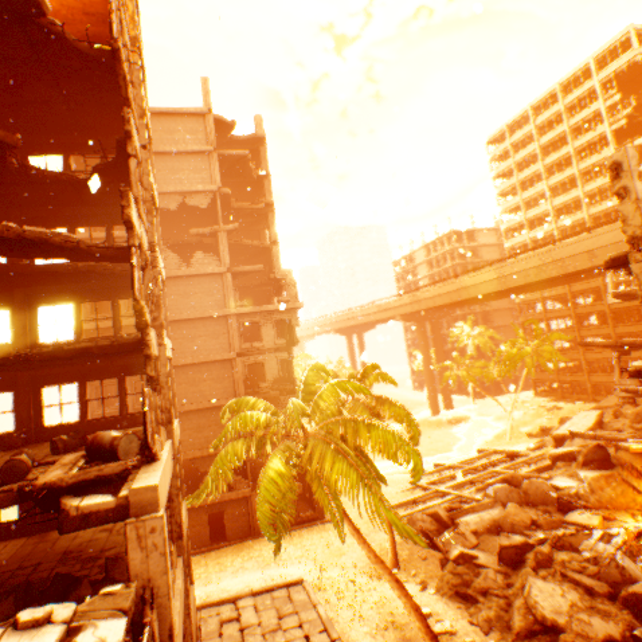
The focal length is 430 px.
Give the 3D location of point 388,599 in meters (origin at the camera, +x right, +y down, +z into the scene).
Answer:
(2.93, 12.33, 19.99)

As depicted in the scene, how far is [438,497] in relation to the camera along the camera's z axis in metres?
33.6

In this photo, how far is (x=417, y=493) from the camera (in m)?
35.0

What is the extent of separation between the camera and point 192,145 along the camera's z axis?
31255 millimetres

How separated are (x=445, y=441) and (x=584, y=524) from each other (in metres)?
38.1

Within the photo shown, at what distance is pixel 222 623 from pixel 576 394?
57816 millimetres

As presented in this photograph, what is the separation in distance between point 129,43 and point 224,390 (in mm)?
22389

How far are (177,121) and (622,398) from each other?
120ft

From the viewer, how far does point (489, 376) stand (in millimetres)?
62408

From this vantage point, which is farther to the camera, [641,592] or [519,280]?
[519,280]

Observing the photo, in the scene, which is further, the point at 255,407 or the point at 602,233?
the point at 602,233

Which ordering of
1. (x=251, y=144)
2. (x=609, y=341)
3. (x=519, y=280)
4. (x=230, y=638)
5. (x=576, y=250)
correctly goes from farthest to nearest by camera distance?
(x=519, y=280)
(x=576, y=250)
(x=251, y=144)
(x=609, y=341)
(x=230, y=638)

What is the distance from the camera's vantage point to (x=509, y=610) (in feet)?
58.7

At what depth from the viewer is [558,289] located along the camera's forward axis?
62.0m

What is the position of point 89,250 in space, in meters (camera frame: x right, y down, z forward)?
(-6.06, -1.85, 10.79)

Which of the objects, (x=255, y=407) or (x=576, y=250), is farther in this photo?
(x=576, y=250)

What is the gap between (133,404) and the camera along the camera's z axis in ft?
93.1

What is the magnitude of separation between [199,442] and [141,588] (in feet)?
77.4

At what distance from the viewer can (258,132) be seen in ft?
124

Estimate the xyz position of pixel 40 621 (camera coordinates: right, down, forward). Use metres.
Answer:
(-2.76, 2.94, 4.23)

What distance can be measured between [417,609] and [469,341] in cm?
6262

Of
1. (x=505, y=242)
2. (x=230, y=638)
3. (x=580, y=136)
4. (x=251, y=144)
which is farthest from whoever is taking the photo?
(x=505, y=242)

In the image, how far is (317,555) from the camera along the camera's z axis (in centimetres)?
2648
